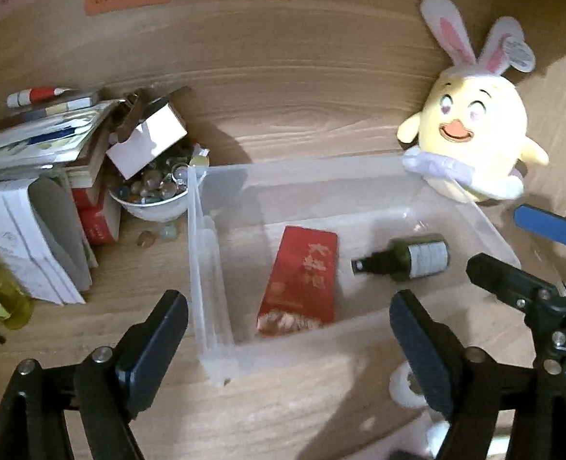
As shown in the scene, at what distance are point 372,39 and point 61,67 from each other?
35.3 cm

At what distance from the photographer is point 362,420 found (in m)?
0.183

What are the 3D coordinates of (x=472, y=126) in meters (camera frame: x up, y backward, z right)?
(0.117, -0.279, 0.220)

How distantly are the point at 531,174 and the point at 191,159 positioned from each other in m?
0.447

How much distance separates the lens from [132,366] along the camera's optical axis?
0.069 metres

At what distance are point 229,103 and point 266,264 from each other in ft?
0.597

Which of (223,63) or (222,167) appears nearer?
(222,167)

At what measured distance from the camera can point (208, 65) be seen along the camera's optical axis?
0.269 metres

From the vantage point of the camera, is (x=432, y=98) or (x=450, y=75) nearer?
(x=450, y=75)

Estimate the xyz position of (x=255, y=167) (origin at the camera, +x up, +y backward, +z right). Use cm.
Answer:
(5.4, -25.2, -2.4)

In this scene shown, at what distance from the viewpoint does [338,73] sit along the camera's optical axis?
0.318 metres

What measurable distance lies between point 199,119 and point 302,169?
0.459 ft

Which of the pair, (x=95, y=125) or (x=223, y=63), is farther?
(x=223, y=63)

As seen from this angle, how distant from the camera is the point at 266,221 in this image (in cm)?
30.6

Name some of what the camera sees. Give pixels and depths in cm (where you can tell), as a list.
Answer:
- red packet (302, 282): 24.3 cm
- clear plastic bin (212, 270)
- yellow chick plush (473, 144): 28.3 cm
- dark green spray bottle (410, 260): 23.5 cm

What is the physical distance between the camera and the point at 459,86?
0.280 m

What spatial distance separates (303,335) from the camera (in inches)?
6.03

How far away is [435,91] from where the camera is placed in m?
0.325
